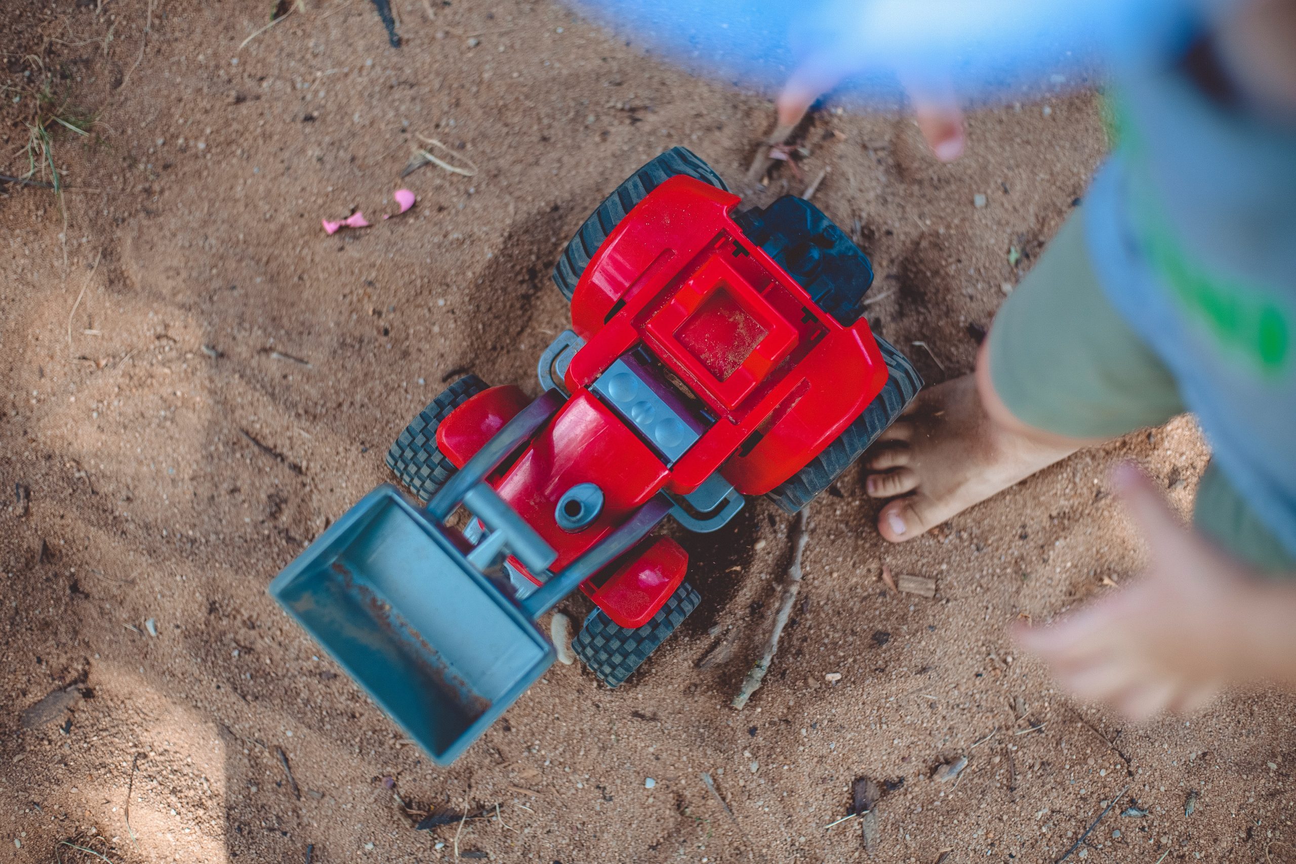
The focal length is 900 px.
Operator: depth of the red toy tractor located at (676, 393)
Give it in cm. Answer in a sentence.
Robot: In this image, the depth of the red toy tractor located at (676, 393) is roughly 52.4 centimeters.
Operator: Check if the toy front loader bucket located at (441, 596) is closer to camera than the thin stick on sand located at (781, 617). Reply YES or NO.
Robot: YES.
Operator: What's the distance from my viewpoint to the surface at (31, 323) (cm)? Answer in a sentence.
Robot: Seen from the camera, the surface at (31, 323) lies at a depth of 64.3 centimeters.
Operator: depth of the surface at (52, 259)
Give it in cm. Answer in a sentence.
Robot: From the lens, the surface at (52, 259) is about 64.2 centimeters away.
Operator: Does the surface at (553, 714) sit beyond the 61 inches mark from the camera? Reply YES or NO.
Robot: NO.
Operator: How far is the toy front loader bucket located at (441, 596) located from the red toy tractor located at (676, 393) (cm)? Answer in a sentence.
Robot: The distance from the toy front loader bucket located at (441, 596) to the red toy tractor located at (676, 393) is 17.9 centimeters.
